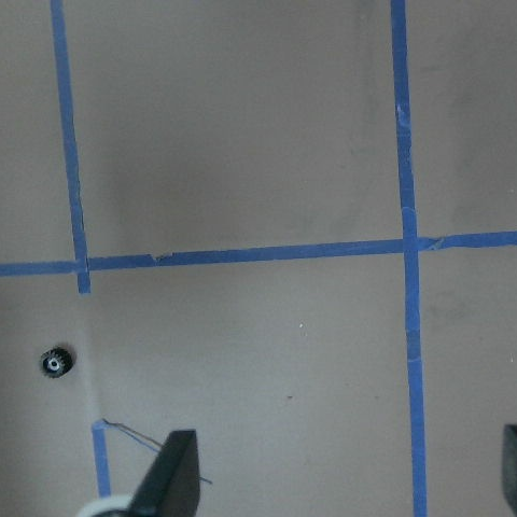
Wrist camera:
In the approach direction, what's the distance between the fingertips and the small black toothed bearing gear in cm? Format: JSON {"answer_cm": 21.9}
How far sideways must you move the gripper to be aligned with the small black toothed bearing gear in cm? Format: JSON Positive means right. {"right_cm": -20.8}
